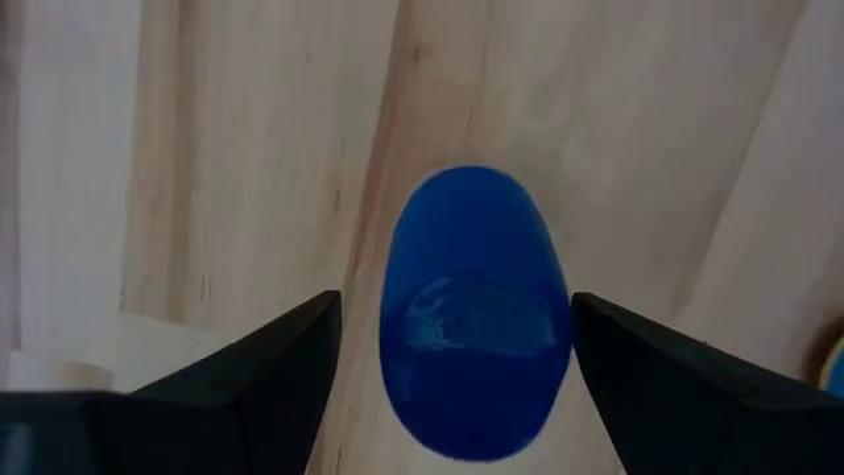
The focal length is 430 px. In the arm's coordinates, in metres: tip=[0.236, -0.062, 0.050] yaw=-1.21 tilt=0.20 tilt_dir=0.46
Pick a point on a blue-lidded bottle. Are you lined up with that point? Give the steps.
Blue-lidded bottle: pixel (476, 317)
Spot straight below the gripper: (464, 316)
Gap right in the image ≈ 0.001 m
Gap up in the image ≈ 0.008 m
Image right, in the arm's axes = (cos(yaw), sin(yaw)) = (cos(-1.21), sin(-1.21)) = (0.353, -0.936)
Image up, in the arm's axes = (-sin(yaw), cos(yaw)) = (0.936, 0.353)
Move = gap right · image right + gap up · image up = 0.001 · (0.353, -0.936) + 0.008 · (0.936, 0.353) = (0.008, 0.002) m
Target = tip + move = (0.236, -0.062) + (0.008, 0.002) = (0.244, -0.060) m
Distance to move = √(0.008² + 0.002²) = 0.008 m
Lined up (within 0.02 m)? 0.008 < 0.02, so yes
